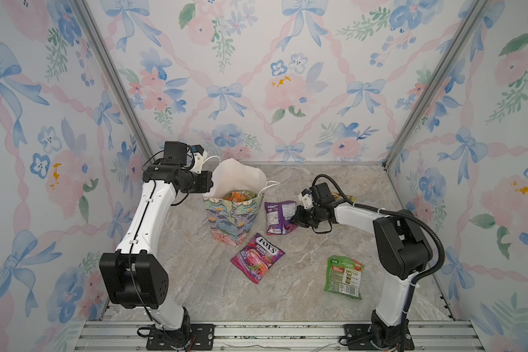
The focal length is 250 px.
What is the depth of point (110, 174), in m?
0.908
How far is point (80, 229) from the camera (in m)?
0.743
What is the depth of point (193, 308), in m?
0.814
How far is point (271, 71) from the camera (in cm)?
92.2
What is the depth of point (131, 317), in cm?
79.3
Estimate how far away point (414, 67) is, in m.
0.902
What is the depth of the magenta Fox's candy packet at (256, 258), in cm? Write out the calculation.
True size ≈ 11.5 cm
Endpoints: (244, 247), (268, 268)
Size in the image = sqrt((268 - 244)^2 + (268 - 247)^2) = 32 px
Depth = focal length * true size / size in the image = 250 * 11.5 / 32 = 89.8 cm
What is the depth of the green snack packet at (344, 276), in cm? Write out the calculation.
True size ≈ 14.3 cm
Endpoints: (343, 295), (346, 256)
Size in the image = sqrt((346 - 343)^2 + (295 - 256)^2) = 39 px
Depth = focal length * true size / size in the image = 250 * 14.3 / 39 = 91.7 cm
